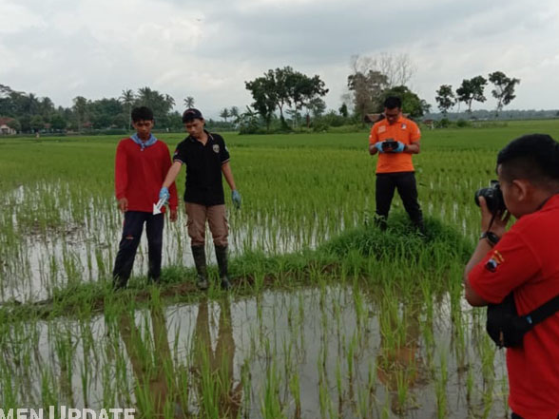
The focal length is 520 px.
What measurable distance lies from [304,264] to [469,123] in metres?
46.9

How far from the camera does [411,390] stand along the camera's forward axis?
2.72 meters

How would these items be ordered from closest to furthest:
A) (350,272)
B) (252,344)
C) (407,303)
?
(252,344) → (407,303) → (350,272)

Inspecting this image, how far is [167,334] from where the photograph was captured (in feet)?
11.9

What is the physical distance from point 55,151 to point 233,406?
83.4ft

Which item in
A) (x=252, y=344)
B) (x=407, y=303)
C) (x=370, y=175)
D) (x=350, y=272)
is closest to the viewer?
(x=252, y=344)

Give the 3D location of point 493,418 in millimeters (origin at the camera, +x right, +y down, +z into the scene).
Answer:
(1018, 993, 2441)

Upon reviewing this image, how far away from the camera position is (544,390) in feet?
4.40

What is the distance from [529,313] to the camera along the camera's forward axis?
53.1 inches

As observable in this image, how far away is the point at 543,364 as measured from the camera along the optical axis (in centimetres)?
134

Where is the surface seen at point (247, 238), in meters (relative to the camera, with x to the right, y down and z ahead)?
(-0.37, 0.33, 6.10)

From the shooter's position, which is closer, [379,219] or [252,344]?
[252,344]

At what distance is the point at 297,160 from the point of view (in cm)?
1528

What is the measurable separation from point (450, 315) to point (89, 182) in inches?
379

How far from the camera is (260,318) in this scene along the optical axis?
3.69 metres

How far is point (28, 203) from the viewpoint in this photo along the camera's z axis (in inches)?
361

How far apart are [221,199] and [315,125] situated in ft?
149

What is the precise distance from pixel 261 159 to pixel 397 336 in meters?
13.3

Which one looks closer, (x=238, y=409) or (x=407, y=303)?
(x=238, y=409)

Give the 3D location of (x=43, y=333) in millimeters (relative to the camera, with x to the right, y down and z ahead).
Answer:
(-1662, 879, 3749)

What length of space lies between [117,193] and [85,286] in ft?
2.74

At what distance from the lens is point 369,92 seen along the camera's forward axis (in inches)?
2080

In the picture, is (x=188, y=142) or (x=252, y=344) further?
(x=188, y=142)
